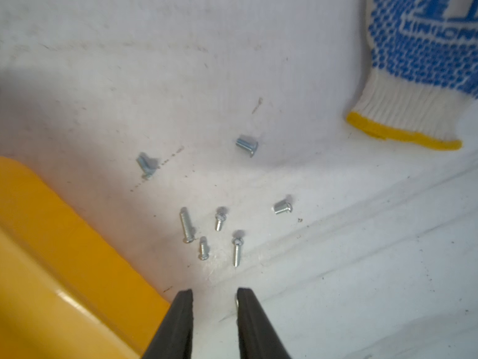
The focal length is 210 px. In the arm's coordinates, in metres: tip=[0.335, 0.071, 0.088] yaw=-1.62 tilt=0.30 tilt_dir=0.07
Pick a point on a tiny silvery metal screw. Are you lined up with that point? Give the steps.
Tiny silvery metal screw: pixel (188, 234)
Going straight down, the gripper lands at: (218, 231)
Gap right in the picture ≈ -0.024 m
Gap up in the picture ≈ -0.001 m
Picture right, in the arm's axes = (cos(yaw), sin(yaw)) = (cos(-1.62), sin(-1.62)) = (-0.049, -0.999)
Picture up, in the arm's axes = (-sin(yaw), cos(yaw)) = (0.999, -0.049)
Move = gap right * picture right + gap up * picture up = -0.024 * (-0.049, -0.999) + (-0.001) * (0.999, -0.049) = (0.000, 0.024) m
New position = tip + move = (0.335, 0.071) + (0.000, 0.024) = (0.335, 0.095) m
Length of the move = sqrt(0.000^2 + 0.024^2) = 0.024 m
Lined up (within 0.02 m)? 0.024 >= 0.02, so no
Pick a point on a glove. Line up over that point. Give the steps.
Glove: pixel (443, 44)
Going straight down, the gripper lands at: (218, 231)
Gap right in the picture ≈ 0.143 m
Gap up in the picture ≈ 0.126 m
Picture right, in the arm's axes = (cos(yaw), sin(yaw)) = (cos(-1.62), sin(-1.62)) = (-0.049, -0.999)
Picture up, in the arm's axes = (-sin(yaw), cos(yaw)) = (0.999, -0.049)
Move = gap right * picture right + gap up * picture up = 0.143 * (-0.049, -0.999) + 0.126 * (0.999, -0.049) = (0.119, -0.149) m
New position = tip + move = (0.335, 0.071) + (0.119, -0.149) = (0.454, -0.078) m
Length of the move = sqrt(0.119^2 + (-0.149)^2) = 0.191 m
Already lined up (within 0.02 m)? 0.191 >= 0.02, so no
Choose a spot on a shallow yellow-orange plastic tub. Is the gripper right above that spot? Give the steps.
Shallow yellow-orange plastic tub: pixel (33, 299)
Going straight down, the gripper lands at: (218, 231)
Gap right in the picture ≈ -0.165 m
Gap up in the picture ≈ -0.061 m
Picture right, in the arm's axes = (cos(yaw), sin(yaw)) = (cos(-1.62), sin(-1.62)) = (-0.049, -0.999)
Picture up, in the arm's axes = (-sin(yaw), cos(yaw)) = (0.999, -0.049)
Move = gap right * picture right + gap up * picture up = -0.165 * (-0.049, -0.999) + (-0.061) * (0.999, -0.049) = (-0.053, 0.168) m
New position = tip + move = (0.335, 0.071) + (-0.053, 0.168) = (0.282, 0.239) m
Length of the move = sqrt((-0.053)^2 + 0.168^2) = 0.176 m
Lined up (within 0.02 m)? 0.176 >= 0.02, so no
